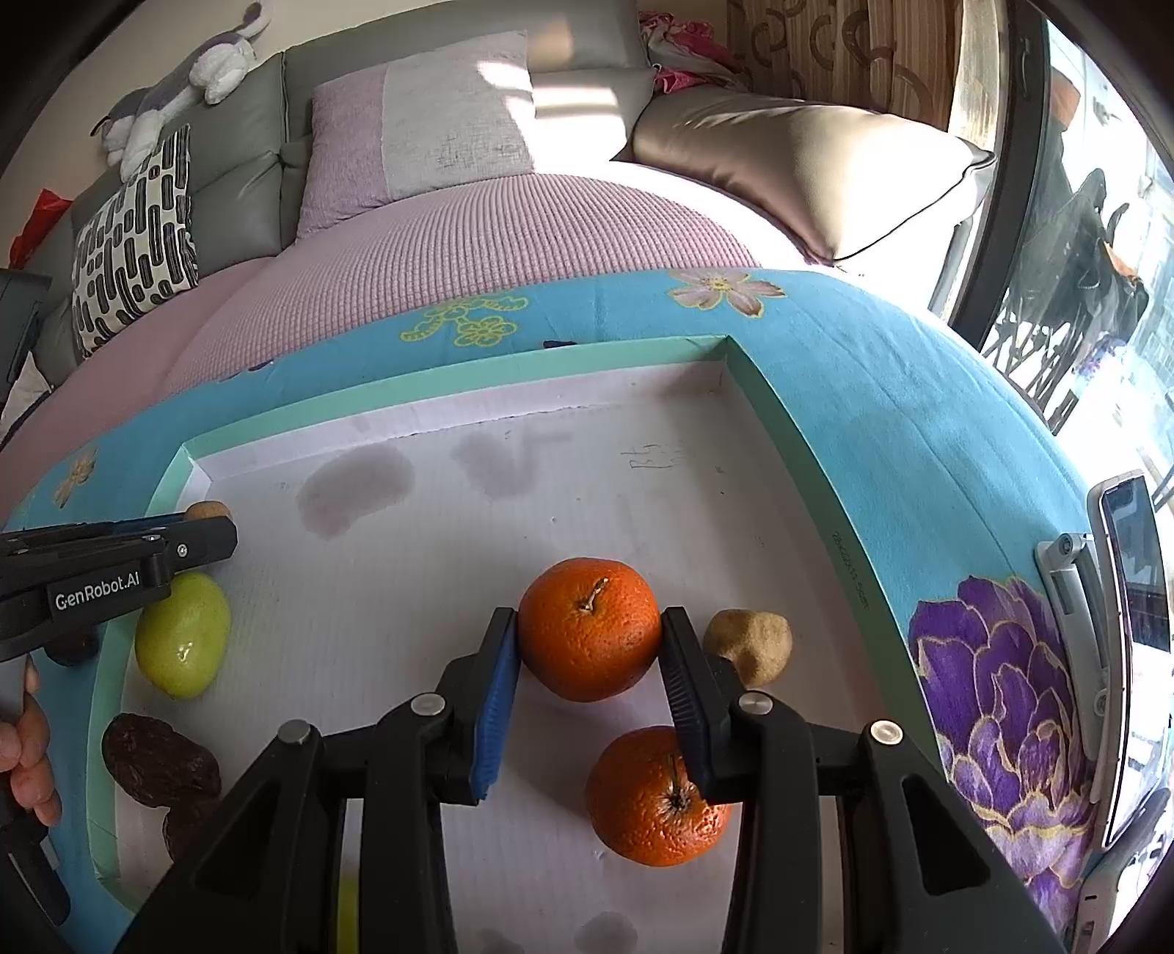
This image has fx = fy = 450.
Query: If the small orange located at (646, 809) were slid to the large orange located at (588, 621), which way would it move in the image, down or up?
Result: Up.
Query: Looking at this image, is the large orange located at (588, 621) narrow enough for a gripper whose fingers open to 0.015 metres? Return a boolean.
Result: False
